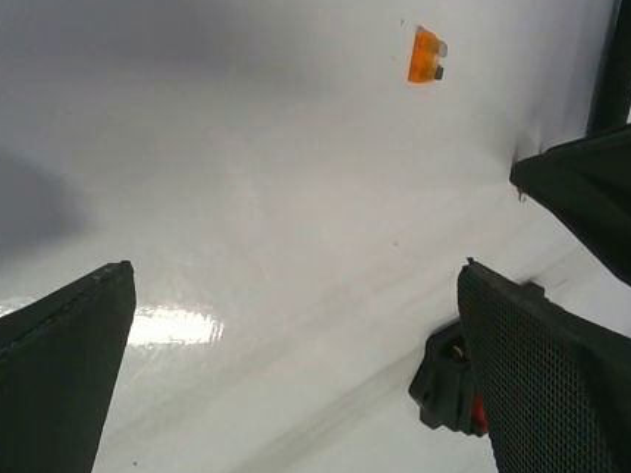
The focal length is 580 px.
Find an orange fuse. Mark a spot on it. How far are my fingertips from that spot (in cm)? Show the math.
Where the fingertips would meet: at (270, 268), depth ≈ 15.0 cm
Orange fuse: at (430, 49), depth ≈ 22.7 cm
Forward = object depth - fingertip depth = 22.7 - 15.0 = 7.7 cm
Right of the fingertips ≈ 6.0 cm
Down from the fingertips ≈ -7.7 cm
Distance = sqrt(forward^2 + right^2 + down^2) = sqrt(7.7^2 + 6.0^2 + (-7.7)^2) = 12.4 cm
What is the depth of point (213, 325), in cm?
19.9
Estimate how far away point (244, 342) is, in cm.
21.0
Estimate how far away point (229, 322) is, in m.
0.20
